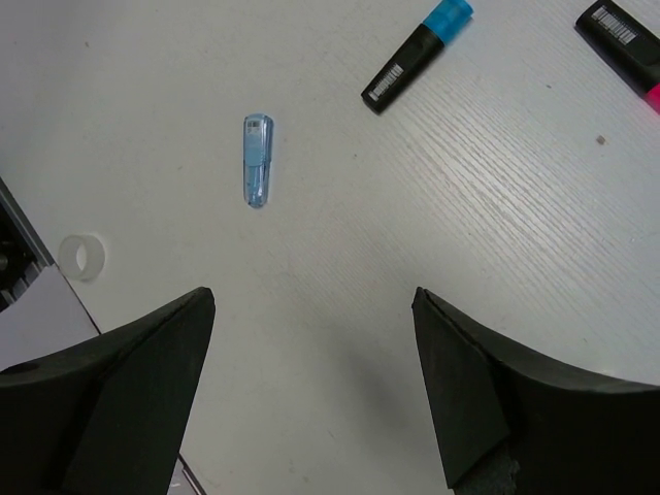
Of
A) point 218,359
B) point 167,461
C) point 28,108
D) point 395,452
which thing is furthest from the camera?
point 28,108

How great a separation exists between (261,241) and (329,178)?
89mm

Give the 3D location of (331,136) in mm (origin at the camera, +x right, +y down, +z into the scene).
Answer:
(1, -105, 363)

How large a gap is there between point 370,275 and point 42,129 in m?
0.440

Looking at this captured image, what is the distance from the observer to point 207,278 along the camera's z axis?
1.340ft

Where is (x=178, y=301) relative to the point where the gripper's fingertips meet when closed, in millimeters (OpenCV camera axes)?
(-40, -2, -27)

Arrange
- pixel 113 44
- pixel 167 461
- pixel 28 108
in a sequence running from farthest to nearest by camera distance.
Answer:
pixel 28 108 → pixel 113 44 → pixel 167 461

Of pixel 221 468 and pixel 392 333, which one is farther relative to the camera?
pixel 221 468

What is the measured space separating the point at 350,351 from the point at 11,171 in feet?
1.582

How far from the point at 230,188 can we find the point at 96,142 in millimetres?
188

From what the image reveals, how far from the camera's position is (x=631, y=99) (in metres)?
0.287

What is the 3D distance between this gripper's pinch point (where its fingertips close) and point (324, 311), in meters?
0.221

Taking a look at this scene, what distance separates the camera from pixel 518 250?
314 mm

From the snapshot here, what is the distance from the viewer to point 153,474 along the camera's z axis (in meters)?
0.097

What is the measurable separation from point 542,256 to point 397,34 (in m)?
0.219

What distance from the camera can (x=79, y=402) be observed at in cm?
6.8

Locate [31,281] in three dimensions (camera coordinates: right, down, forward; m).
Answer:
(-0.369, 0.034, 0.492)

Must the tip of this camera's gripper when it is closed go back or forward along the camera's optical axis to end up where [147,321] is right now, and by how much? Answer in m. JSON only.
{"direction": "back", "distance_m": 0.043}

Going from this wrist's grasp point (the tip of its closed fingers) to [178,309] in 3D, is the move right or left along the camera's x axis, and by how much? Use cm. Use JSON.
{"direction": "left", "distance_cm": 3.7}

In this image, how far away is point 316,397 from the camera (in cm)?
37.1

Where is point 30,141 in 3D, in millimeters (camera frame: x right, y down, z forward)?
(-369, -138, 492)

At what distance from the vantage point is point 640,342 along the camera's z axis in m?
0.288

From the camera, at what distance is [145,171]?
433mm

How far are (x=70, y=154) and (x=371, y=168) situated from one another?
0.364 m

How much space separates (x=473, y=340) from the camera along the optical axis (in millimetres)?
95

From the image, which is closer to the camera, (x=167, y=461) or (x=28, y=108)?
(x=167, y=461)

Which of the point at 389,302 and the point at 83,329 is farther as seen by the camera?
the point at 83,329
